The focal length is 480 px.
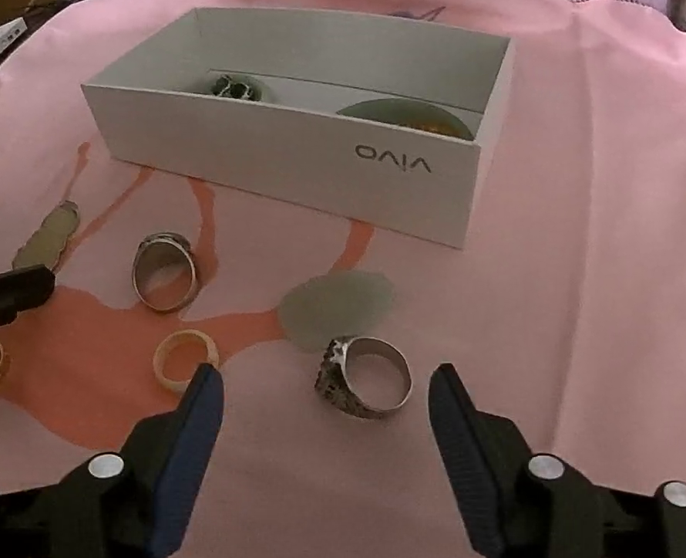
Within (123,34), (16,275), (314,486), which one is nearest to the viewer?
(314,486)

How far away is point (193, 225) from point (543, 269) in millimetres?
139

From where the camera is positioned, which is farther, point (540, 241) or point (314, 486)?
point (540, 241)

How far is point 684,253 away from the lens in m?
0.16

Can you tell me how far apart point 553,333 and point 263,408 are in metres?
0.10

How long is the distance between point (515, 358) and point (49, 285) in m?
0.18

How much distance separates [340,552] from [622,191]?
0.18 meters

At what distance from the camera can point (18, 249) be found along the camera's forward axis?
189 mm

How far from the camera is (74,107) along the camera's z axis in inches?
10.49

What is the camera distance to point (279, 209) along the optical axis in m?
0.19

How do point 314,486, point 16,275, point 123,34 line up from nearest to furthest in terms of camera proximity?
point 314,486
point 16,275
point 123,34

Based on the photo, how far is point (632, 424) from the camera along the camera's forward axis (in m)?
0.12

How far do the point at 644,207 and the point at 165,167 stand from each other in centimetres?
22.1

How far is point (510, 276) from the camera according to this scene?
0.526ft

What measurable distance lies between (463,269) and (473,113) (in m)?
0.10

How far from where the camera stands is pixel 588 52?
0.857 ft

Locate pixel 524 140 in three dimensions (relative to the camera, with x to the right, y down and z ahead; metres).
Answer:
(0.087, -0.065, 0.207)

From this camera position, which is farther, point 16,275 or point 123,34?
point 123,34

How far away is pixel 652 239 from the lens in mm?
164

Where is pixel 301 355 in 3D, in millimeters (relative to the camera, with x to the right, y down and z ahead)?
(-13, 24, 149)

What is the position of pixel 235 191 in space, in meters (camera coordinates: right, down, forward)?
(-0.047, -0.038, 0.200)

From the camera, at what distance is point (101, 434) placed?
13.3cm
